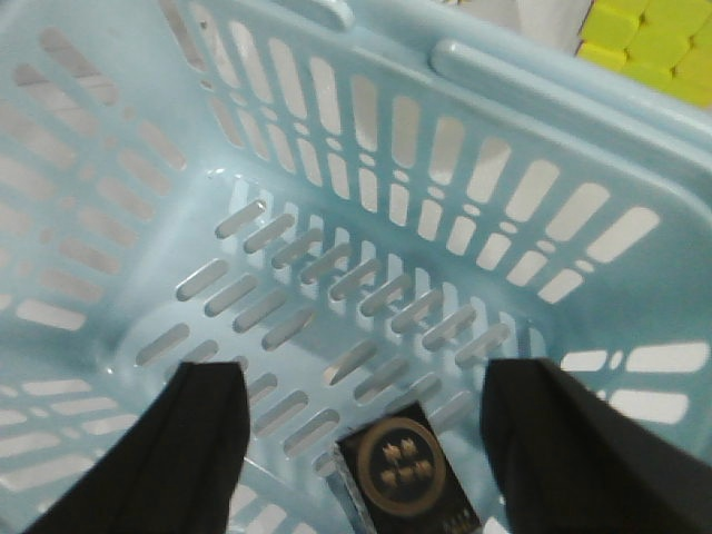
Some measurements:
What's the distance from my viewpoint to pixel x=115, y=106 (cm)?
It's about 27.3 centimetres away.

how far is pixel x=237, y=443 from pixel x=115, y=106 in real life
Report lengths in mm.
Roughly 222 millimetres in a straight line.

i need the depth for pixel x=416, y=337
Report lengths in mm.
Its depth is about 334 millimetres.

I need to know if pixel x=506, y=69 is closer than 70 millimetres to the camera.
no

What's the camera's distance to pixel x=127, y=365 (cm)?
Approximately 34.2 centimetres.

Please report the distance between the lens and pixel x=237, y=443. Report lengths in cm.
About 10.5 centimetres.

